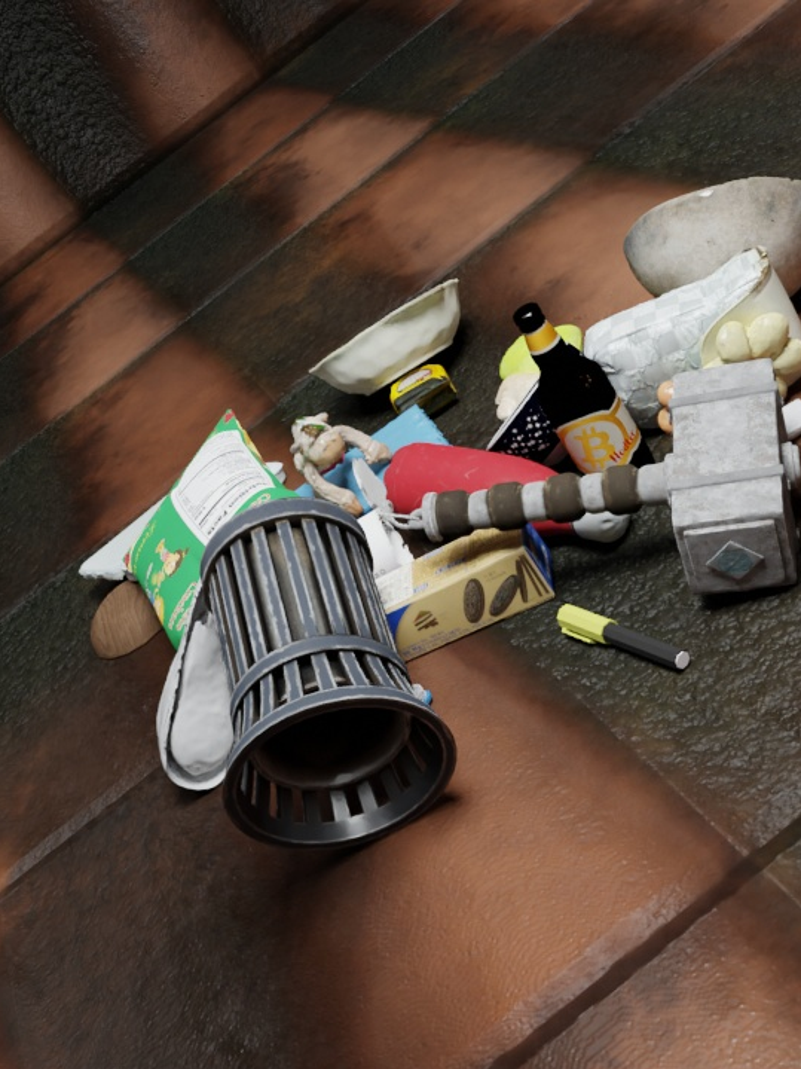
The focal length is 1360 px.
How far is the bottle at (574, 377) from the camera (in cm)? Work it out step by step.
Edge pixels: (524, 303), (621, 465)
Physical size across the view ≈ 15.4 cm
Size in pixels = √((621 - 524)² + (465 - 303)²) = 189 px
Depth = focal length · physical size / size in pixels = 1360 · 15.4 / 189 = 110.8 cm
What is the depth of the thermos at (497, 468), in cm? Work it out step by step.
Edge pixels: (381, 477), (629, 516)
Physical size across the view ≈ 21.5 cm
Size in pixels = √((629 - 381)² + (516 - 477)²) = 251 px
Depth = focal length · physical size / size in pixels = 1360 · 21.5 / 251 = 116.5 cm
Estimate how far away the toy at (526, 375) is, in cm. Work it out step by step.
Edge pixels: (495, 415), (581, 329)
Physical size across the view ≈ 11.8 cm
Size in pixels = √((581 - 495)² + (415 - 329)²) = 122 px
Depth = focal length · physical size / size in pixels = 1360 · 11.8 / 122 = 131.5 cm
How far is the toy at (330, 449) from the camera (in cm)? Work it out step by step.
Edge pixels: (298, 418), (385, 463)
Physical size across the view ≈ 9.3 cm
Size in pixels = √((385 - 298)² + (463 - 418)²) = 98 px
Depth = focal length · physical size / size in pixels = 1360 · 9.3 / 98 = 129.1 cm
